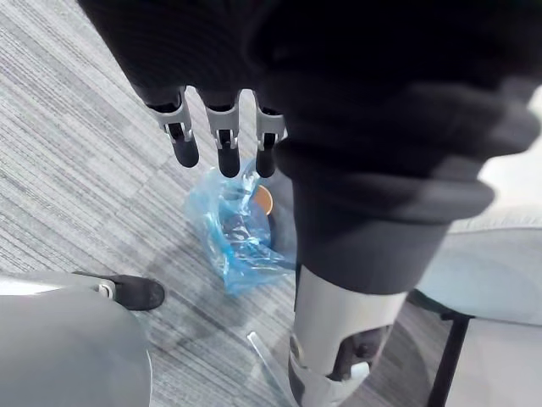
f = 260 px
<question>Find the depth of pixel column 307, row 324. Roughly is fine. Answer in a sentence.</question>
<answer>I'd say 9cm.</answer>
<question>please estimate depth for pixel column 421, row 253
Roughly is fine. Answer in a sentence.</question>
<answer>It's roughly 6cm from the lens.</answer>
<question>the depth at pixel column 301, row 379? Roughly is fine. Tell me briefly.</question>
<answer>Estimated at 11cm.</answer>
<question>Which has the larger distance to the camera, pixel column 436, row 287 or pixel column 96, row 226? Answer in a sentence.</question>
<answer>Pixel column 436, row 287 lies farther out.</answer>
<question>Pixel column 523, row 170 and pixel column 301, row 379: distance? Roughly is fine. Tell me briefly.</question>
<answer>approx 69cm</answer>
<question>In the actual world, pixel column 143, row 113 is how far from pixel column 436, row 287? Roughly is fine. Tell me briefly.</question>
<answer>Around 85cm, point to point.</answer>
<question>What distance separates pixel column 143, row 113 from the camera? Roughly is fine. Tell me briefly.</question>
<answer>Maybe 60cm.</answer>
<question>Tell me the distance from the camera to pixel column 523, row 170. Roughly is fine. Answer in a sentence.</question>
<answer>It's 55cm away.</answer>
